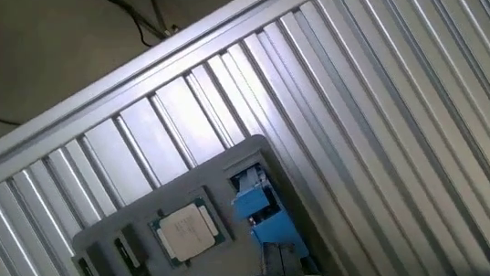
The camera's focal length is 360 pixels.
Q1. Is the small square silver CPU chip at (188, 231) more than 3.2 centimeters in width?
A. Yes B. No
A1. A

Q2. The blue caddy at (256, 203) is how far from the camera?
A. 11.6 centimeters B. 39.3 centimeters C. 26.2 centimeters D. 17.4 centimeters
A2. D

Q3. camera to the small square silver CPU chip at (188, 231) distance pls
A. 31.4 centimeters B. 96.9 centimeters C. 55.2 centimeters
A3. A

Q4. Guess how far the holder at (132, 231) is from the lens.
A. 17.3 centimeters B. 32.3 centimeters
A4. B

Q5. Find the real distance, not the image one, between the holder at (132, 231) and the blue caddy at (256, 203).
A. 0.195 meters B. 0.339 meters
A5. A

